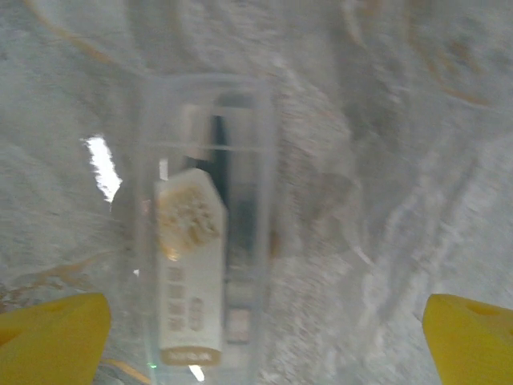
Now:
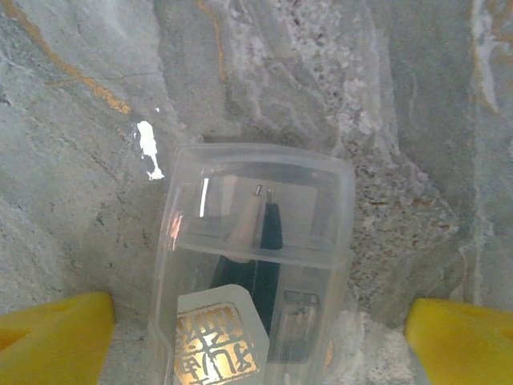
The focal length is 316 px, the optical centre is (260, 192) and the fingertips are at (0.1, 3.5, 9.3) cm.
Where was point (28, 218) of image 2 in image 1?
[28, 154]
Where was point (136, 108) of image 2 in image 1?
[112, 59]
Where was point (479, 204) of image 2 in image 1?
[362, 112]
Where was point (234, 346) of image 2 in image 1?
[201, 218]
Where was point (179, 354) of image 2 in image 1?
[160, 230]
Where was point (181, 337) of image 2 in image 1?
[160, 215]
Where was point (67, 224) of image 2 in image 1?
[61, 156]
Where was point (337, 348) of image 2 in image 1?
[281, 236]
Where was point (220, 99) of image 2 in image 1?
[175, 48]
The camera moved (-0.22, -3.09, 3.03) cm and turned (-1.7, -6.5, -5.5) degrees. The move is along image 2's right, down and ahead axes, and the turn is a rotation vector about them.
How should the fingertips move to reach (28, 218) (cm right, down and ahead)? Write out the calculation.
Match in image 1: (28, 154)
Lens distortion: small
Corrected for the turn = (28, 154) rotated by (1.7, 6.5, 5.5) degrees = (83, 128)
Disparity in y = 128 - 218 = -90 px
Pixels from centre = 128 - 192 = -64 px
Depth = (focal length * move down - pixels from centre * move ahead) / disparity = (316 * (-3.09) - (-64) * 3.03) / (-90) = (-976.44 - (-193.92)) / (-90) = -782.52 / (-90) = 8.7 cm
Right of the camera = (x - centre x) * depth / focal length = (28 - 260) * 8.7 / 316 = -6.4 cm
Down from the camera = (y - centre y) * depth / focal length = (218 - 192) * 8.7 / 316 = 0.7 cm
From the fingertips = (right, down, depth) - fingertips = (-6.4, 0.7, 8.7) - (0.1, 3.5, 9.3) = (-6.5, -2.8, -0.6) cm
Between the fingers? no
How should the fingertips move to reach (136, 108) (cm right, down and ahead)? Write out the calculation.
Match in image 1: (112, 59)
Lens distortion: small
Corrected for the turn = (112, 59) rotated by (1.7, 6.5, 5.5) degrees = (165, 42)
Disparity in y = 42 - 108 = -66 px
Pixels from centre = 42 - 192 = -150 px
Depth = (focal length * move down - pixels from centre * move ahead) / disparity = (316 * (-3.09) - (-150) * 3.03) / (-66) = (-976.44 - (-454.5)) / (-66) = -521.94 / (-66) = 7.9 cm
Right of the camera = (x - centre x) * depth / focal length = (136 - 260) * 7.9 / 316 = -3.1 cm
Down from the camera = (y - centre y) * depth / focal length = (108 - 192) * 7.9 / 316 = -2.1 cm
From the fingertips = (right, down, depth) - fingertips = (-3.1, -2.1, 7.9) - (0.1, 3.5, 9.3) = (-3.2, -5.6, -1.4) cm
Between the fingers? no
